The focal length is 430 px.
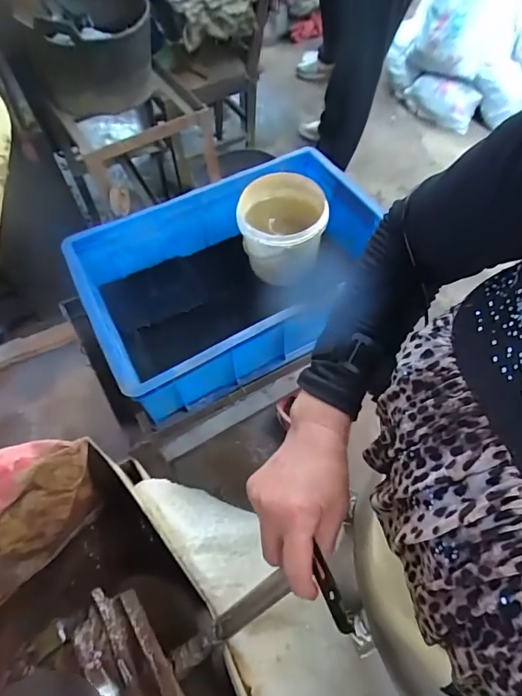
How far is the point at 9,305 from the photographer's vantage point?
1.394 meters

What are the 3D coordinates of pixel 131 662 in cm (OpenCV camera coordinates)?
(-11.7, 28.5, 38.6)

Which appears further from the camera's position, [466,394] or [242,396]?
[242,396]

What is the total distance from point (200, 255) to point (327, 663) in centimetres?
72.0

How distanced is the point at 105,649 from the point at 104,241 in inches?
23.68

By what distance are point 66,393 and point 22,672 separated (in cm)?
95.7

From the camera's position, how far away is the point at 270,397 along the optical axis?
118.4 cm

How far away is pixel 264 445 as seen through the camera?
1345 millimetres

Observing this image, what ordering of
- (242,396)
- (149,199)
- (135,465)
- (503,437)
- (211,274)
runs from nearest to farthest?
(503,437), (135,465), (242,396), (211,274), (149,199)

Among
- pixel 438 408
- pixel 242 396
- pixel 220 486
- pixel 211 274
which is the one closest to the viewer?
pixel 438 408

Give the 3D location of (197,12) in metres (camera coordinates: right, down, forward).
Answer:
(-0.229, -1.201, 1.523)

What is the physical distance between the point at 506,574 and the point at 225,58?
2.004 m

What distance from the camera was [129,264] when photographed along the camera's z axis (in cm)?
81.9

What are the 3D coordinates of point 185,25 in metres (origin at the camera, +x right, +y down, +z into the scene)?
(-0.280, -1.191, 1.573)

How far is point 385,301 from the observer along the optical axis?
1.290 ft

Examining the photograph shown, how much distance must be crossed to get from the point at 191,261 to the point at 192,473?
2.155 feet

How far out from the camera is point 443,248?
36.8cm

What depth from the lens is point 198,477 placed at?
1.253m

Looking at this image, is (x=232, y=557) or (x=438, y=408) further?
(x=232, y=557)

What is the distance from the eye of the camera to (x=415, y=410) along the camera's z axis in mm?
274

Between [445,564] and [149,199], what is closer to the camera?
[445,564]

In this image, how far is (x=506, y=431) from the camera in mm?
232

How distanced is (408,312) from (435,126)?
2.421 m
